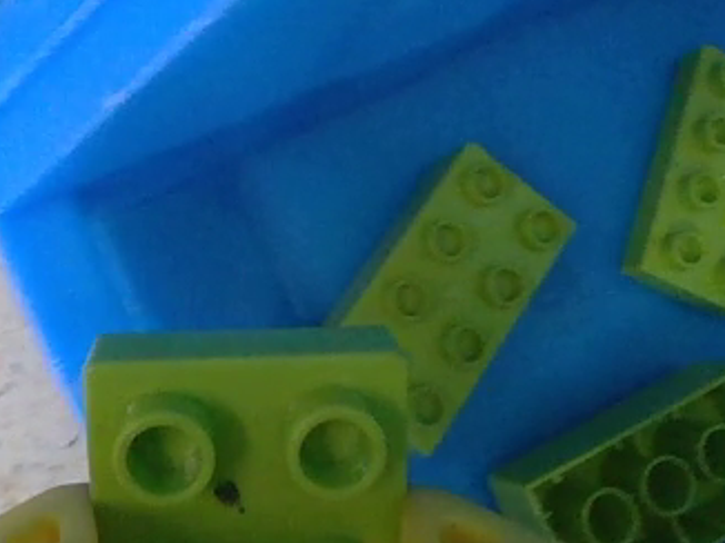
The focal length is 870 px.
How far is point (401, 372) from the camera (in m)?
0.09
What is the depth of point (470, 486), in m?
0.20
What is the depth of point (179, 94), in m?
0.12
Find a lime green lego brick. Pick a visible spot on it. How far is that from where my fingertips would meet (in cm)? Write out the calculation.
Where the fingertips would meet: pixel (254, 541), depth ≈ 9.3 cm
Lime green lego brick: pixel (452, 277), depth ≈ 19.4 cm
Forward = object depth − fingertip depth = 19.4 − 9.3 = 10.1 cm
Right of the fingertips ≈ 4.6 cm
Down from the fingertips ≈ -2.2 cm
Distance = √(forward² + right² + down²) = √(10.1² + 4.6² + (-2.2)²) = 11.3 cm
